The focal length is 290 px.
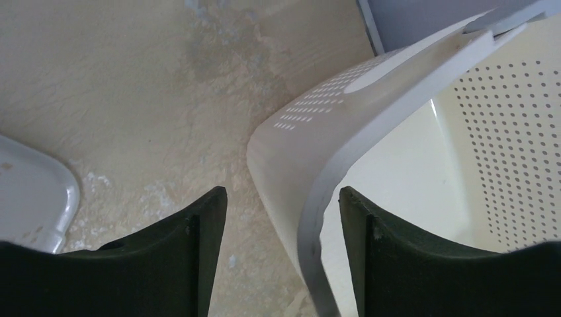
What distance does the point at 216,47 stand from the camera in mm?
265

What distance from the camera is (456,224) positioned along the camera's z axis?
0.397 metres

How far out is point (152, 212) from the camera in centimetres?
27.5

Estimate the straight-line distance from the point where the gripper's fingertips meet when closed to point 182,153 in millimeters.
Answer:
160

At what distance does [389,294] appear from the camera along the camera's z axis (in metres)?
0.080

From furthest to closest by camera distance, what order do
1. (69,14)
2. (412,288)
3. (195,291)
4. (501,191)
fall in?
(501,191), (69,14), (195,291), (412,288)

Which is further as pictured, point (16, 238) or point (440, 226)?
point (440, 226)

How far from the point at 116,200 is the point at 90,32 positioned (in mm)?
146

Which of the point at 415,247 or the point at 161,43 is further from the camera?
the point at 161,43

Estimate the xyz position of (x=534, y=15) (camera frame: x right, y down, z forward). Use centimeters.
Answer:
(10.6, -6.3, 12.0)

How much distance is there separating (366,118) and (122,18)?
234 millimetres

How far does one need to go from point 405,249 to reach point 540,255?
35 mm

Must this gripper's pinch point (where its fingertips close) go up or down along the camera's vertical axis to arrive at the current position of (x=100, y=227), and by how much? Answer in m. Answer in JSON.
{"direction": "down", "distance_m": 0.045}

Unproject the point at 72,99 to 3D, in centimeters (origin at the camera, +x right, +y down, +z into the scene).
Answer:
(-17.9, -5.3, 23.6)

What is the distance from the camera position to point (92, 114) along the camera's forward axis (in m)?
0.243

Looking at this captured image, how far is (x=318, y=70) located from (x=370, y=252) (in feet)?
0.788

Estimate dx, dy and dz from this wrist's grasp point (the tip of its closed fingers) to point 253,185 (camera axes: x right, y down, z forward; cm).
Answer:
(-3.2, 0.9, 15.3)

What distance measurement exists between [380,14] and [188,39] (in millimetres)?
204

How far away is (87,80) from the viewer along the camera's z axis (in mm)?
237

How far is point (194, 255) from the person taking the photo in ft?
0.321

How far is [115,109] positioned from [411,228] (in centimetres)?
25.5

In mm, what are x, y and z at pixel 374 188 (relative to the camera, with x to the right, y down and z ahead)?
(108, 32, 347)

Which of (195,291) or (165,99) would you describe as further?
(165,99)

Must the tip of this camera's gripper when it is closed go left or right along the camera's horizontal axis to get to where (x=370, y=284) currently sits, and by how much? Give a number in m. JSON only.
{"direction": "right", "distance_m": 0.031}

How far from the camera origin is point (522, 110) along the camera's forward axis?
0.258m

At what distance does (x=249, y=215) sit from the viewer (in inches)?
12.14

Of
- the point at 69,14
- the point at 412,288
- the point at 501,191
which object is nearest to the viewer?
the point at 412,288
